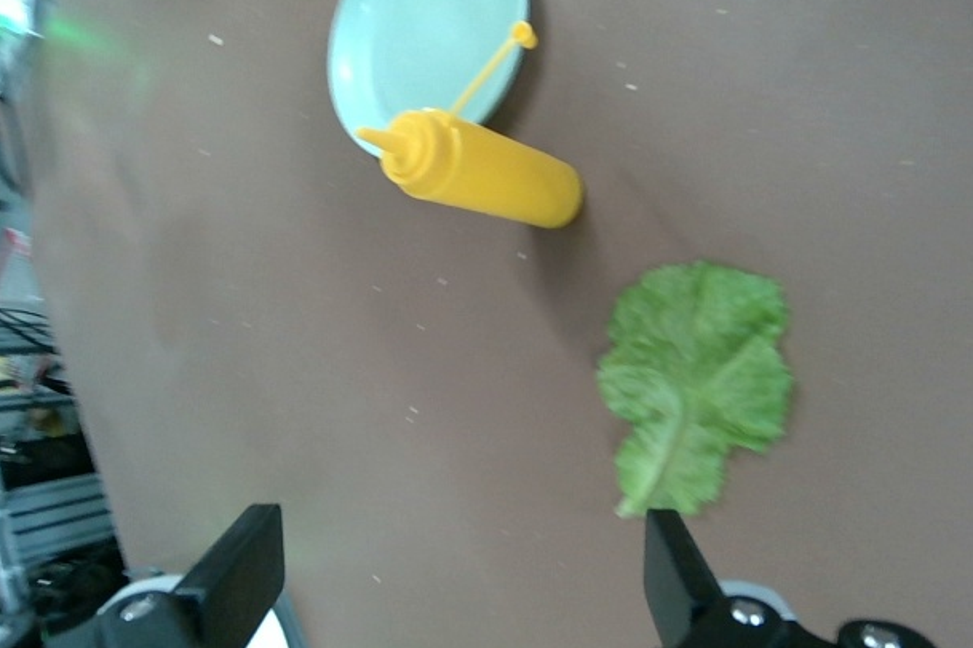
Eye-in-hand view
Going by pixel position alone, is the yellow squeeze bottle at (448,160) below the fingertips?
No.

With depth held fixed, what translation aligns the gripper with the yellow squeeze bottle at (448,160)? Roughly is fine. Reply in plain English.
Go 1 inch left and 4 inches up.

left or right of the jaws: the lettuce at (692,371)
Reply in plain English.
Confirmed: right.

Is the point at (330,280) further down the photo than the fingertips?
No.

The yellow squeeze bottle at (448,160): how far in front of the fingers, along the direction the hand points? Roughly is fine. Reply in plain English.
Something like 6 inches.

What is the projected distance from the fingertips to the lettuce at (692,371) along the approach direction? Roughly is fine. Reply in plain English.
Around 8 inches to go.

